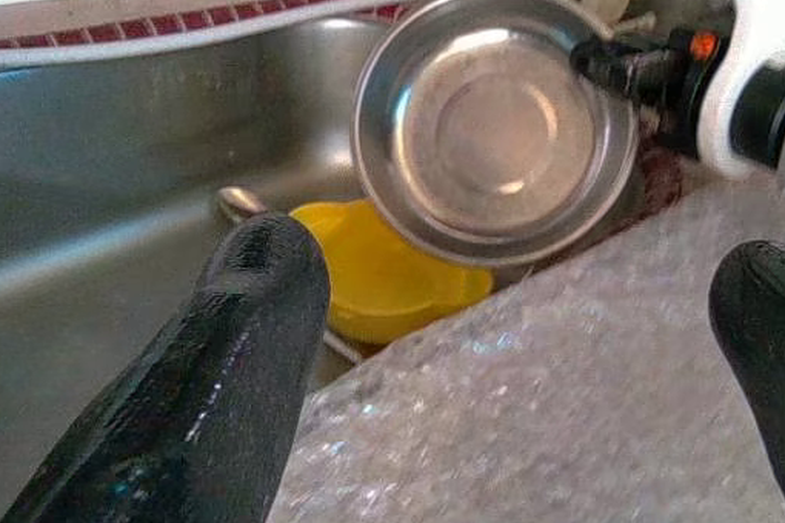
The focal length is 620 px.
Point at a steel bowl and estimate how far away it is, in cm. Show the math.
Pixel: (494, 156)
Opposite edges: (354, 126), (634, 126)
Size in the image = 634 - 354 = 280 px
Actual size ≈ 16.0 cm
Depth = focal length * actual size / size in the image = 620 * 16.0 / 280 = 35.4 cm
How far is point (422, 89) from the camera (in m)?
0.372
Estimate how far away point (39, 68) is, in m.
0.365
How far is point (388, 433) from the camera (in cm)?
16.5
